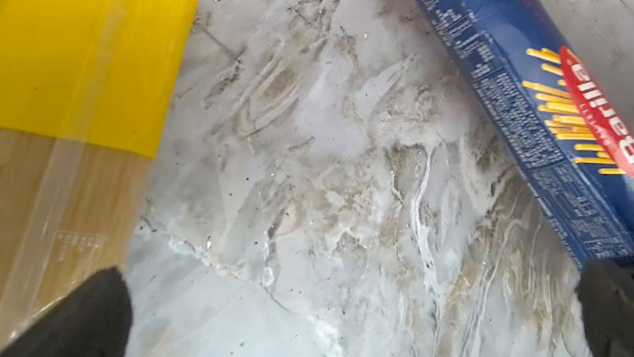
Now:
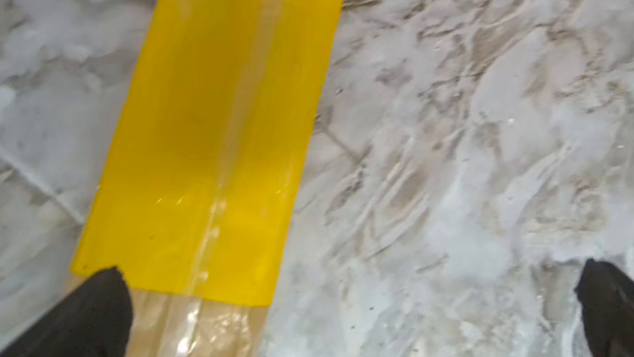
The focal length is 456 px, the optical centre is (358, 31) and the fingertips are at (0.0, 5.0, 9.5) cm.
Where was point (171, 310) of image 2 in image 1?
[54, 153]
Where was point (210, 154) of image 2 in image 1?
[94, 23]
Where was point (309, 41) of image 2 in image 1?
out of view
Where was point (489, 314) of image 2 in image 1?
[350, 185]
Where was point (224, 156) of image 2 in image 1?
[107, 25]
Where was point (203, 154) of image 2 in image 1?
[87, 22]
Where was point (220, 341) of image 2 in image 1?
[102, 181]
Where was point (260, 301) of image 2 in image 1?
[143, 150]
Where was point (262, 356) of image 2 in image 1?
[143, 219]
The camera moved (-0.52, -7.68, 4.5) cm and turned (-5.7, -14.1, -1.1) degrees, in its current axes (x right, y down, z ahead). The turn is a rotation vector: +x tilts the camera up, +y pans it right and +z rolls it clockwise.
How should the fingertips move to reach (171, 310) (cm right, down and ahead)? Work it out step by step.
Same point in image 1: (54, 153)
Lens distortion: small
With the camera's turn undone = (54, 153) rotated by (5.7, 14.1, 1.1) degrees = (198, 90)
Disparity in y = 90 - 310 = -220 px
Pixels from centre = 90 - 31 = 59 px
Depth = (focal length × move down - pixels from centre × move ahead) / disparity = (456 × (-7.68) - 59 × 4.5) / (-220) = (-3502.08 - 265.5) / (-220) = -3767.58 / (-220) = 17.1 cm
Right of the camera ≈ -7.0 cm
Down from the camera ≈ 9.8 cm
Offset = (right, down, depth) - fingertips = (-7.0, 9.8, 17.1) - (0.0, 5.0, 9.5) = (-7.0, 4.8, 7.6) cm
Between the fingers? no
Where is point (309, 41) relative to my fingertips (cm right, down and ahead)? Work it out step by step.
Same point in image 1: out of view, so can't triangulate
Estimated depth ≈ 21.9 cm
Right of the camera = (x - centre x) × depth / focal length = (309 - 358) × 21.9 / 456 = -2.4 cm
Down from the camera = (y - centre y) × depth / focal length = (41 - 31) × 21.9 / 456 = 0.5 cm
Offset = (right, down, depth) - fingertips = (-2.4, 0.5, 21.9) - (0.0, 5.0, 9.5) = (-2.4, -4.5, 12.4) cm
Between the fingers? no
